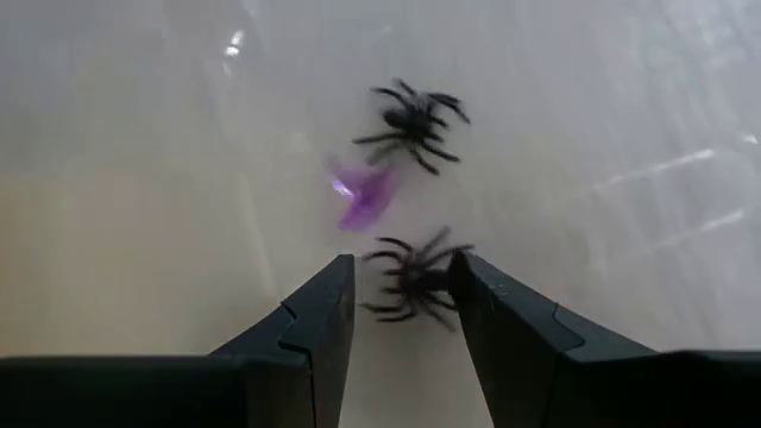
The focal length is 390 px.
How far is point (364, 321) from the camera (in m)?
0.11
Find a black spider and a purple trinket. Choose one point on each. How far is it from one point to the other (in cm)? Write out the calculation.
Black spider: pixel (409, 283), depth ≈ 11.2 cm
Purple trinket: pixel (360, 194), depth ≈ 11.8 cm
Offset across the image ≈ 3.0 cm
Depth offset = 11.8 - 11.2 = 0.6 cm
Distance = √(offset across the image² + depth offset²) = √(3.0² + 0.6²) = 3.1 cm
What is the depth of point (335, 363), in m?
0.08
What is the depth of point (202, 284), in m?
0.12
